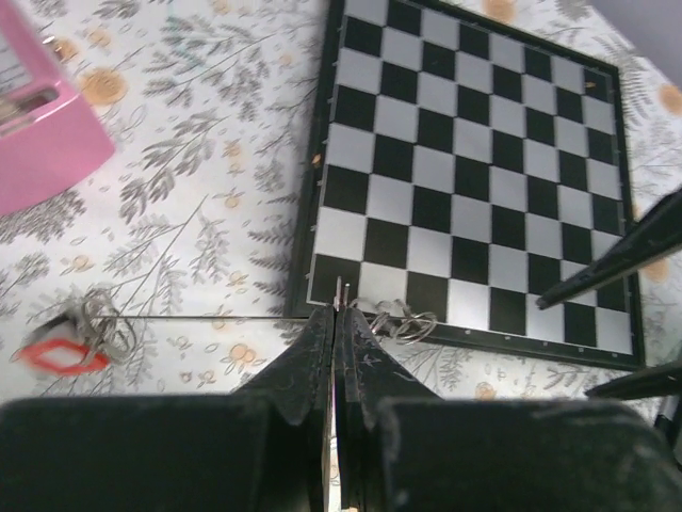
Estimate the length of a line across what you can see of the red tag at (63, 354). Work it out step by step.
Real span ≈ 2.1 cm
Endpoints: (57, 374), (68, 339)
Span in pixels = sqrt((68 - 57)^2 + (374 - 339)^2) = 37 px
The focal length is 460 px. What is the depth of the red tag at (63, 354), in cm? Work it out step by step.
Depth = focal length * real span / span in pixels = 460 * 2.1 / 37 = 26.1 cm
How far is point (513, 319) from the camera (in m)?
0.362
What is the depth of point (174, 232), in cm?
31.9
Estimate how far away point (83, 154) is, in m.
0.292
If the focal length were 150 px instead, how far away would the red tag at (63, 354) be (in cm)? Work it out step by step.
Depth = focal length * real span / span in pixels = 150 * 2.1 / 37 = 8.5 cm
